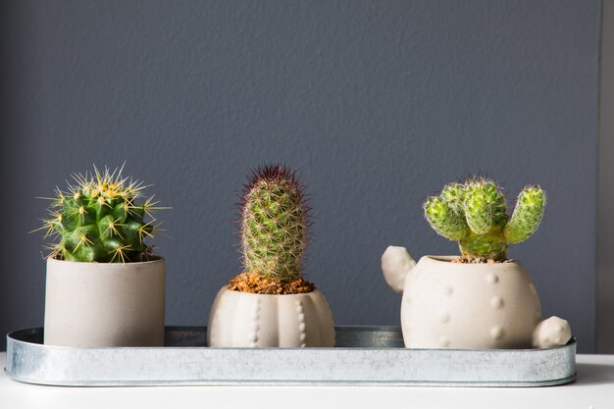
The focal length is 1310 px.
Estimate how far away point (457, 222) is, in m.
0.78
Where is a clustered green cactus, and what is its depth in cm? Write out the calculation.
Pixel: (484, 217)
Edges: (425, 215), (540, 219)
Size in the image = sqrt((540 - 425)**2 + (219 - 215)**2) = 115 px
Real size ~ 6.9 cm
Distance = focal length * real size / size in the image = 1310 * 6.9 / 115 = 78.6 cm
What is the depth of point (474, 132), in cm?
94.4
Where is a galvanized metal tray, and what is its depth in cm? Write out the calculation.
Pixel: (287, 362)
Edges: (9, 362), (574, 366)
Size in the image = sqrt((574 - 9)**2 + (366 - 362)**2) = 565 px
Real size ~ 33.1 cm
Distance = focal length * real size / size in the image = 1310 * 33.1 / 565 = 76.7 cm
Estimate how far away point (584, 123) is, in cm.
94.3
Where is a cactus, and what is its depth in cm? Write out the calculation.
Pixel: (101, 220)
Edges: (38, 229), (162, 208)
Size in the image = sqrt((162 - 38)**2 + (229 - 208)**2) = 126 px
Real size ~ 7.5 cm
Distance = focal length * real size / size in the image = 1310 * 7.5 / 126 = 78.0 cm
